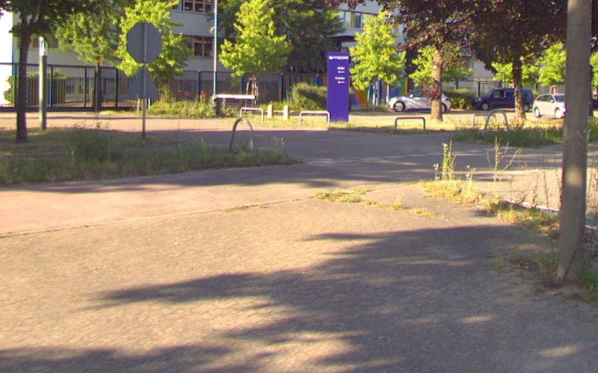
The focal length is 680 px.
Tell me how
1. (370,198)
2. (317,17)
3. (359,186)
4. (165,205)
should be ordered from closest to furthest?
(165,205) → (370,198) → (359,186) → (317,17)

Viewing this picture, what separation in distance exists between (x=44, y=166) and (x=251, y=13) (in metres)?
29.8

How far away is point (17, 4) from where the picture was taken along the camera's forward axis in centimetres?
1306

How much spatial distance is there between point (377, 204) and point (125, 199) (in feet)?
9.86

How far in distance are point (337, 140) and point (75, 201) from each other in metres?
9.34

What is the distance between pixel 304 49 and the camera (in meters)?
53.1

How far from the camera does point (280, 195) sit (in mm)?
8776

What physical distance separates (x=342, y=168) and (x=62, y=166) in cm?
438

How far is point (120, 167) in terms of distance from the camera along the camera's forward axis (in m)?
10.4

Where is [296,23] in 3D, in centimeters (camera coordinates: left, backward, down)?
(16, -5179, -1209)

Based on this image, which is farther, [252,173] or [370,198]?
[252,173]

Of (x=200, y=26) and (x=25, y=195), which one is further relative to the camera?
(x=200, y=26)

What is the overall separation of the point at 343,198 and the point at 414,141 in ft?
28.2

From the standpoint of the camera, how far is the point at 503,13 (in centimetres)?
2508

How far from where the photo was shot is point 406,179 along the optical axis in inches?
407

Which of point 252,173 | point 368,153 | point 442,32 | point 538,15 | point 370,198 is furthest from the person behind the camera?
point 538,15

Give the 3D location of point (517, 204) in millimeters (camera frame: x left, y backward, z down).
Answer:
(-2577, -8296, 182)

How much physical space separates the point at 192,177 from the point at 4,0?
7.23m

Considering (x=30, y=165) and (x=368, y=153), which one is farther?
(x=368, y=153)

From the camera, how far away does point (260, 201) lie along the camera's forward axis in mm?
8304

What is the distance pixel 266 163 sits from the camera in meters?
11.4

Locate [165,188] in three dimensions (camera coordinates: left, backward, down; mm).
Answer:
(1745, -8965, 14)

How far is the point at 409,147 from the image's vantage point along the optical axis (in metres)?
15.0
